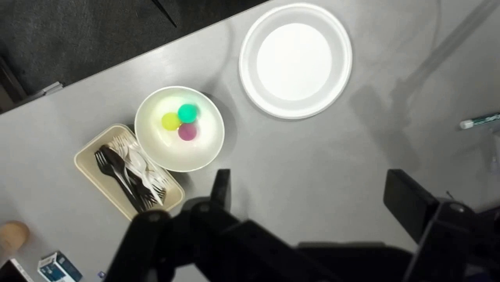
Q: How far is the white bowl at (175, 156) from me, looking through this camera? [m] Leave out the unit.
A: 0.611
Q: In this image, which is closer: the yellow ball at (170, 121) or the small blue-white box at (59, 267)?
A: yellow ball
Q: From this photo, how wide is the teal-green ball at (187, 114)? [m] Leave out the unit.
A: 0.040
Q: In this picture, how far from the camera is the small pinkish-magenta ball at (187, 132)? [m] Leave out the unit.
A: 0.594
Q: Could you estimate how far the teal-green ball at (187, 114) is from the camera? [m] Leave out the unit.
A: 0.585
